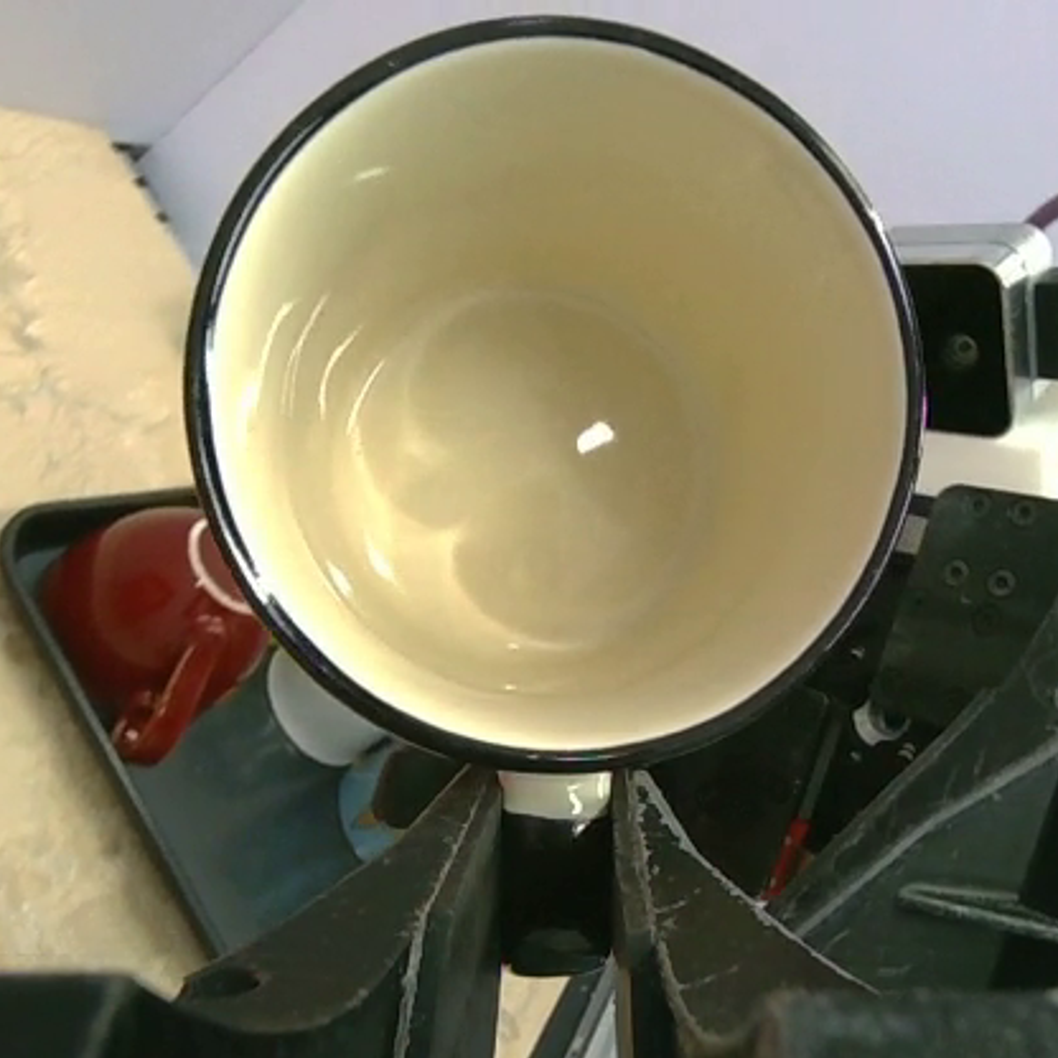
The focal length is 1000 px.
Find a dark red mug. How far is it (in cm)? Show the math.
Pixel: (153, 624)
Opposite edges: (105, 530), (202, 711)
Span in pixels = √((202 − 105)² + (711 − 530)²) = 205 px
Physical span ≈ 10.5 cm
Depth = focal length × physical span ÷ span in pixels = 1000 × 10.5 ÷ 205 = 51.2 cm
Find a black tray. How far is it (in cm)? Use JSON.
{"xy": [232, 812], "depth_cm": 53.8}
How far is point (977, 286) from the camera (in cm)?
20.7
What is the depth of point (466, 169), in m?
0.132
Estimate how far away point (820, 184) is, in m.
0.126
